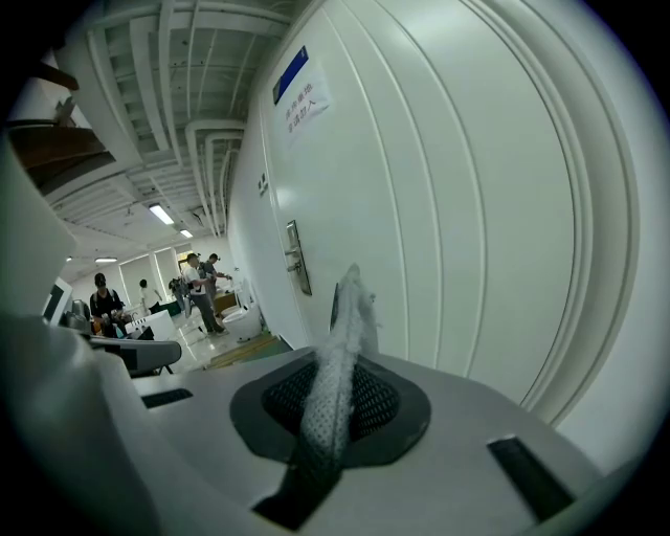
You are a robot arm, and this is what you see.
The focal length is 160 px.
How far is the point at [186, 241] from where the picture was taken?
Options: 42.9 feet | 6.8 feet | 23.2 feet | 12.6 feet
12.6 feet
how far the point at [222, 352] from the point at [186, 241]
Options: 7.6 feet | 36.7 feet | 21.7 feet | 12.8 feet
12.8 feet
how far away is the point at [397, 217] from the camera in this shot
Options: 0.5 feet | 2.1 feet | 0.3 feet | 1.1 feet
1.1 feet
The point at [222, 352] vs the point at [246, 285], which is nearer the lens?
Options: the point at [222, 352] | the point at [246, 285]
the point at [222, 352]
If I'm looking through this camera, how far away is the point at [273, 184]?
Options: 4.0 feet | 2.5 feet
2.5 feet
